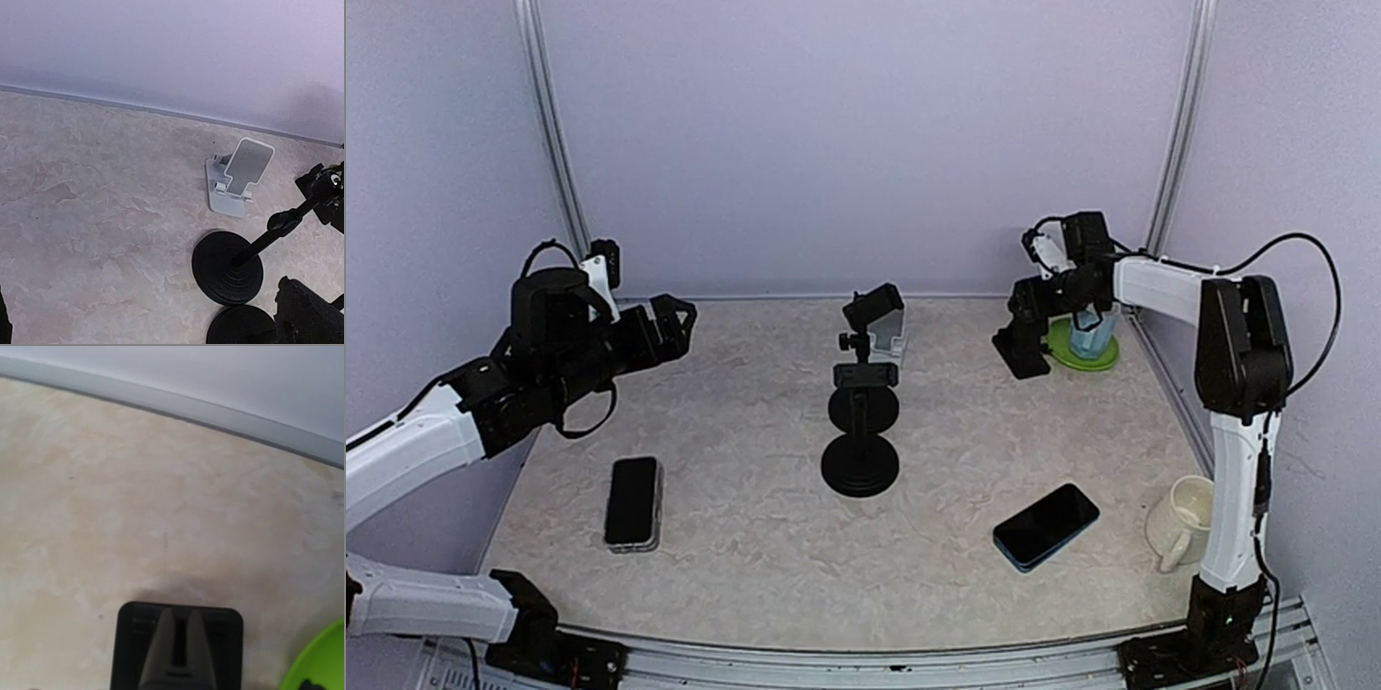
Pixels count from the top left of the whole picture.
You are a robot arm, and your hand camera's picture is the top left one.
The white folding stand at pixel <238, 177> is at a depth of 0.47 m.
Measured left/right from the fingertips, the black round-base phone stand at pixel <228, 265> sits 0.12 m to the right.
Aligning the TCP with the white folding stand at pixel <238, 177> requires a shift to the right.
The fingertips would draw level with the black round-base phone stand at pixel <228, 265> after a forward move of 0.23 m.
